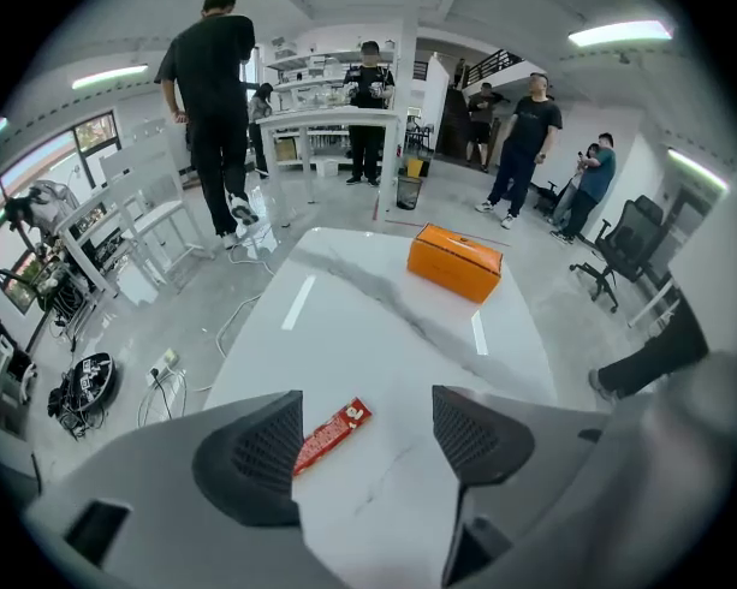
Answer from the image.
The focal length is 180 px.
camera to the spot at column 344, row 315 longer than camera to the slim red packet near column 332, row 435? yes
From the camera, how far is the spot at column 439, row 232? about 30.6cm
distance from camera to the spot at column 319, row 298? about 28.9cm
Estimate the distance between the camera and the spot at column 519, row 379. about 20.8cm
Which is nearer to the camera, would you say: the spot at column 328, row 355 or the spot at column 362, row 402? the spot at column 362, row 402
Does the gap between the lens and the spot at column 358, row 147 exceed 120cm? yes
